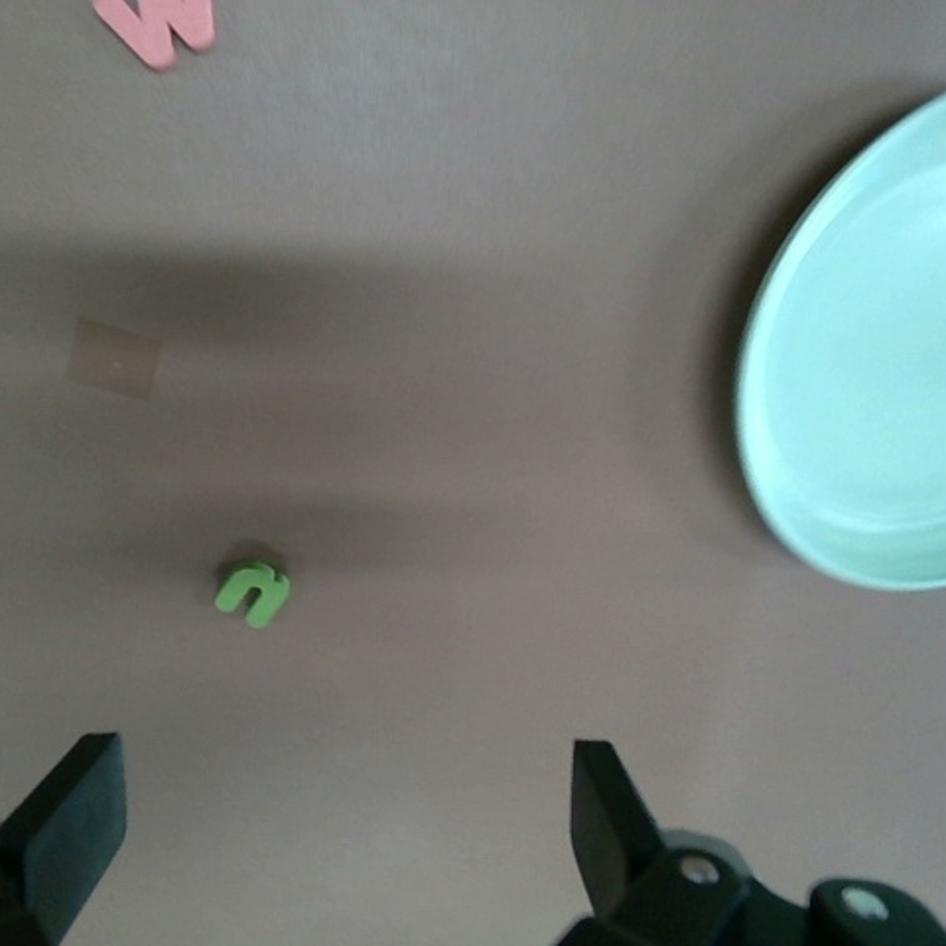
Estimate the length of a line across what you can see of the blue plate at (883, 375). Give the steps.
Actual size ≈ 17.8 cm
Edge pixels: (883, 136), (883, 586)
Size in pixels = 586 - 136 = 450 px
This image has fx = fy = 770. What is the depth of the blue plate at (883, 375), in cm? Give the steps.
Depth = focal length * actual size / size in pixels = 770 * 17.8 / 450 = 30.5 cm
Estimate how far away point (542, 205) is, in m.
0.273
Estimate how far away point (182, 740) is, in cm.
34.0
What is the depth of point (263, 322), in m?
0.277
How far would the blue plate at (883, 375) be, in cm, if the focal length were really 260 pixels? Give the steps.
Depth = focal length * actual size / size in pixels = 260 * 17.8 / 450 = 10.3 cm
